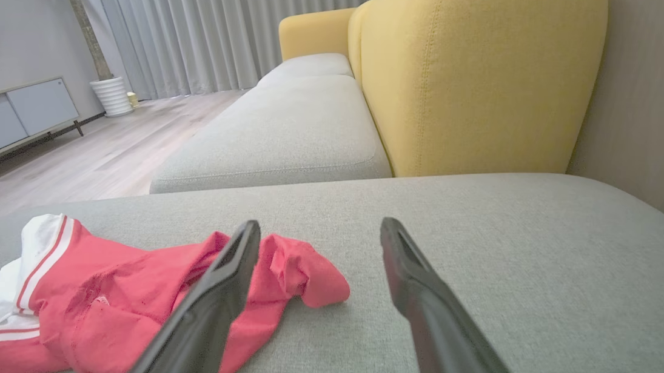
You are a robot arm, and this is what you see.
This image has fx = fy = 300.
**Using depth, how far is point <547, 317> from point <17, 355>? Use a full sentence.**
The estimated distance from point <17, 355> to point <547, 317> is 16.6 inches.

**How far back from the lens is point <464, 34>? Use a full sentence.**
Looking through the camera, point <464, 34> is about 18.6 inches away.

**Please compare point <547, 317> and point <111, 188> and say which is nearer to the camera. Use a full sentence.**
Between point <547, 317> and point <111, 188>, the lens is nearest to point <547, 317>.

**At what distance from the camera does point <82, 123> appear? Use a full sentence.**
From the look of it, point <82, 123> is 113.5 inches from the camera.

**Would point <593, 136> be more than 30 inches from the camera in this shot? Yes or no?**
No.

